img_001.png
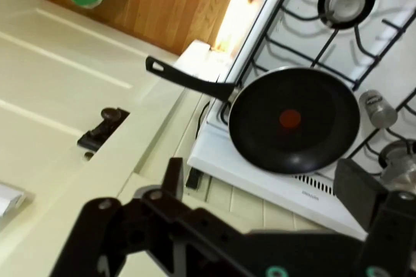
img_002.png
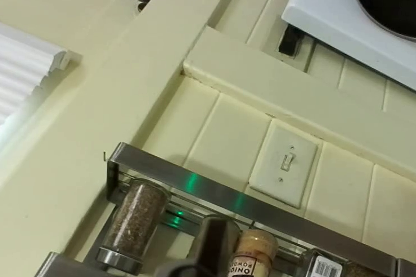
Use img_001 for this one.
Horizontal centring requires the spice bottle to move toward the left.
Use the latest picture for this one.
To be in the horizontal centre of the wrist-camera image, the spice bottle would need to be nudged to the right.
